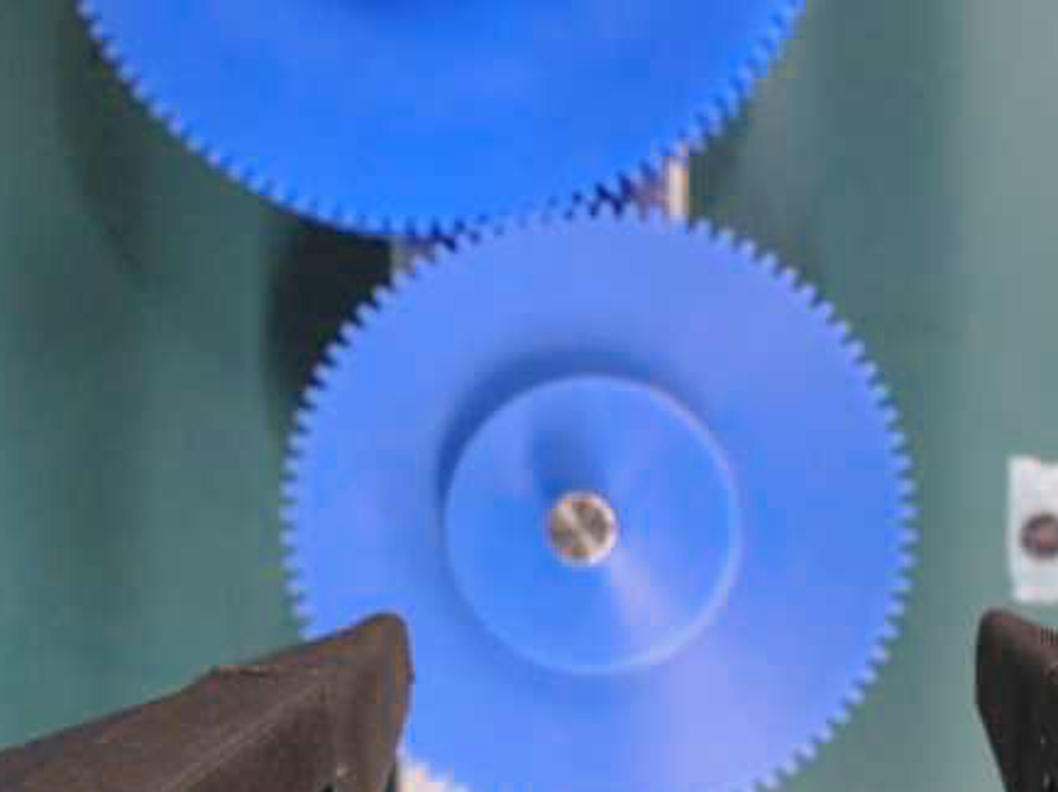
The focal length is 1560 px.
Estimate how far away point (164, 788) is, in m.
0.11
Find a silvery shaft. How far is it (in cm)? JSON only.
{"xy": [585, 524], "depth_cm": 28.0}
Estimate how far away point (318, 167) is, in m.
0.31
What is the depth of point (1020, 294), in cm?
35.8
